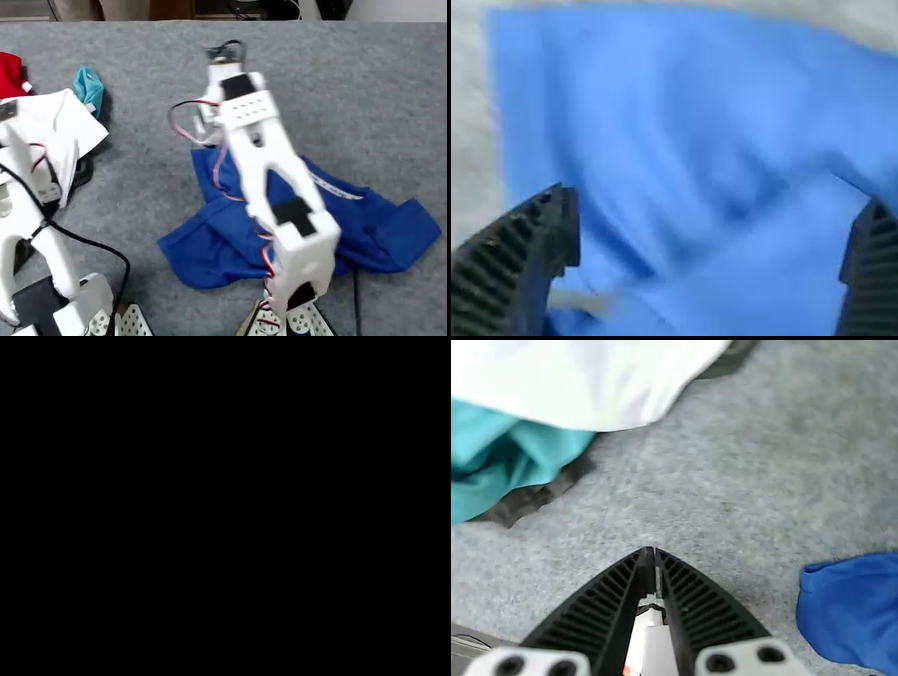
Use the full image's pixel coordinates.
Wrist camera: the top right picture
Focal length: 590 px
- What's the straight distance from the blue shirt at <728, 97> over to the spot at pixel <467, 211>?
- Roughly 10.0 cm
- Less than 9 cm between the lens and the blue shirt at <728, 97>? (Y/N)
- N
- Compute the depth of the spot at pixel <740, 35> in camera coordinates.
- Roughly 18.0 cm
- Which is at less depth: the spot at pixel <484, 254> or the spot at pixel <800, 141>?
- The spot at pixel <484, 254>
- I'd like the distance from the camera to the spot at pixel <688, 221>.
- Roughly 19.9 cm
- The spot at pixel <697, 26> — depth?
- Roughly 17.9 cm
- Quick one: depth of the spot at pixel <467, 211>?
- Roughly 20.6 cm
